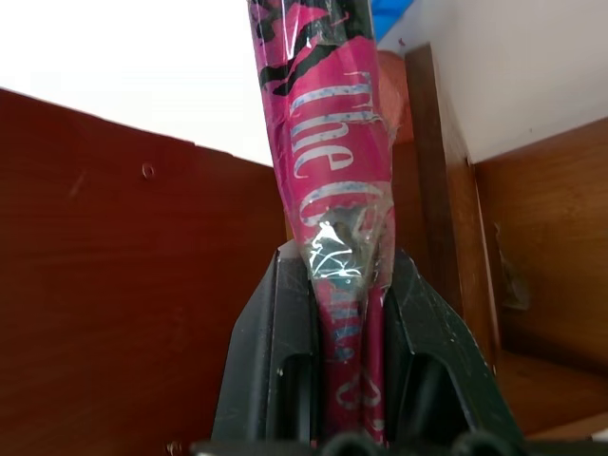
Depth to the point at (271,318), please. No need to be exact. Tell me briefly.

About 64 millimetres from the camera.

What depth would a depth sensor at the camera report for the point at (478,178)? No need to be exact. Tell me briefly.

Estimated at 356 millimetres.

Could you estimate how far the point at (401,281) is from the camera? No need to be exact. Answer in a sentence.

It's about 71 millimetres away.

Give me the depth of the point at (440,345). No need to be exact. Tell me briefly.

Approximately 61 millimetres.

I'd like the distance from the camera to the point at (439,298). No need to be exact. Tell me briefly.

Maybe 69 millimetres.

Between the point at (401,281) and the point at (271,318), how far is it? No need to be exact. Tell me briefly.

About 26 millimetres, straight-line.

